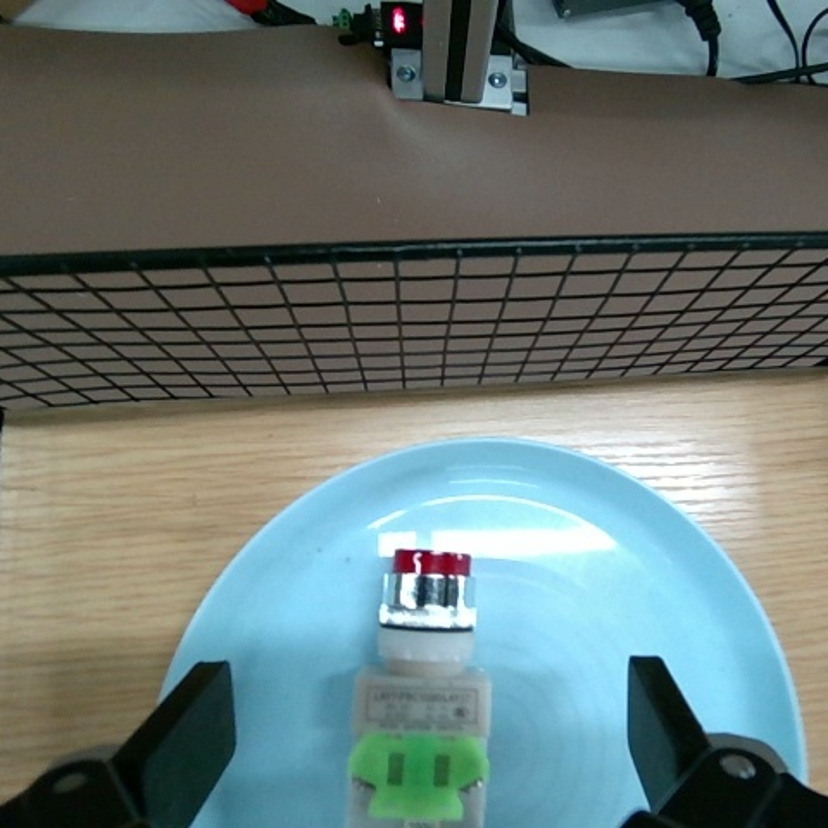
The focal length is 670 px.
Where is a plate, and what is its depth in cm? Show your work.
Location: (661, 570)
Edges: (187, 633), (773, 633)
Size in pixels = 773 - 187 = 586 px
Real size: about 17.5 cm
Distance from the camera = focal length * real size / size in pixels = 670 * 17.5 / 586 = 20.0 cm
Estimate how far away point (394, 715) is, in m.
0.179
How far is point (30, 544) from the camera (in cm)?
20.4
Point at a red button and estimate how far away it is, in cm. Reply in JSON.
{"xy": [423, 666], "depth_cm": 18.7}
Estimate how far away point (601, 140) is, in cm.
42.9
